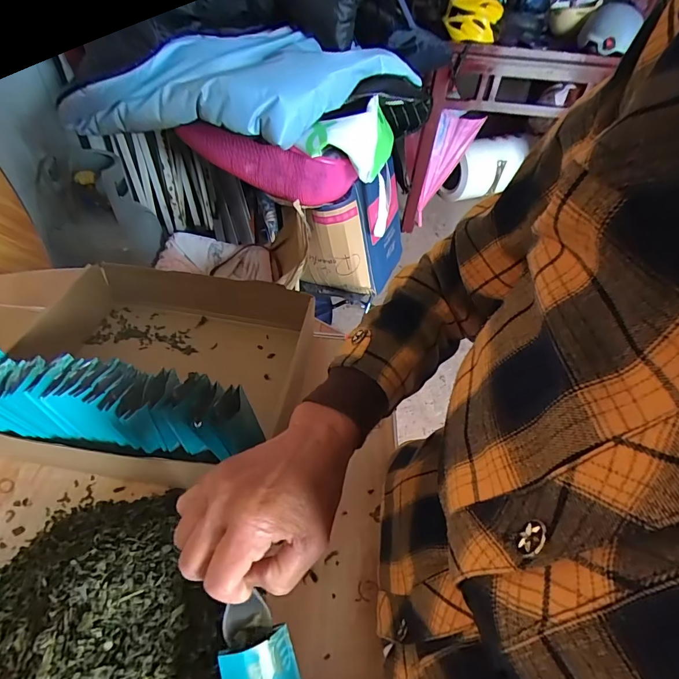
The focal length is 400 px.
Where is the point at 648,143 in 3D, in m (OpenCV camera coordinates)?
(0.096, -0.061, 0.126)

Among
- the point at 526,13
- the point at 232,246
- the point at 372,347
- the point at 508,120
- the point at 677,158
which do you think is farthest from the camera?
the point at 508,120

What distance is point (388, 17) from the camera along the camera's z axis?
44.65 inches

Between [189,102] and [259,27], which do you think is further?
[259,27]

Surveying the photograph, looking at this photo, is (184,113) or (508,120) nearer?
(184,113)

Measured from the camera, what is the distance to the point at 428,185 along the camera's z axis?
223.9 centimetres

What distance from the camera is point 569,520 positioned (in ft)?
0.46

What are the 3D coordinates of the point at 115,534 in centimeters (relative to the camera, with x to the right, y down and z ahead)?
(-20.1, 17.5, 36.3)

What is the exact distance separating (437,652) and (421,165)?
228.2cm

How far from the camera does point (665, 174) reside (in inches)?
4.80

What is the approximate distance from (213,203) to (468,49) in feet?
4.18

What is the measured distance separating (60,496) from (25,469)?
0.06 metres

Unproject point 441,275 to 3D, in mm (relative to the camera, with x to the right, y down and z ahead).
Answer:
(86, -55, 343)

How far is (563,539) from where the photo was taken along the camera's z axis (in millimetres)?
138

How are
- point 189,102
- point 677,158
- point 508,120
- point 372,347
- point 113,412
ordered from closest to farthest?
point 677,158
point 372,347
point 113,412
point 189,102
point 508,120

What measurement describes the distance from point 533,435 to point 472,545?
53 mm

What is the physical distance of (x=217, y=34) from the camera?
0.98 m

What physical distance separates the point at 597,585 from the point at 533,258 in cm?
13.2

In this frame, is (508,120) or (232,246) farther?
(508,120)

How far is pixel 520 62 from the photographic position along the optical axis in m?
1.70

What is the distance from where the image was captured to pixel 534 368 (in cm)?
17.5

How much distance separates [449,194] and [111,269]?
2209mm

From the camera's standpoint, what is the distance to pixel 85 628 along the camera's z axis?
30.1 centimetres
